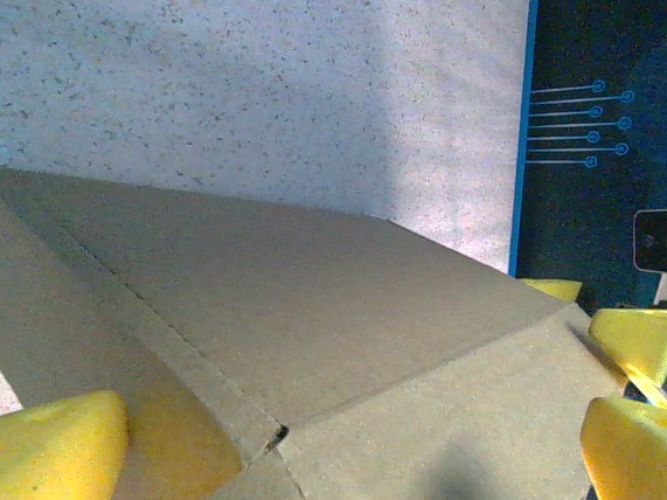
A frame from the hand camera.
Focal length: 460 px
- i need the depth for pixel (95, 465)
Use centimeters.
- 8.4 cm
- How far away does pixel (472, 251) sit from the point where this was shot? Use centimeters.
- 58.3 cm
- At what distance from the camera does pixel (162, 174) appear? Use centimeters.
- 24.4 cm
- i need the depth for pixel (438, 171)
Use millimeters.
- 486 mm
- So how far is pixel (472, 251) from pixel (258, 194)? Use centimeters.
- 36.9 cm
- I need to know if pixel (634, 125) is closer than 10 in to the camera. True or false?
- false
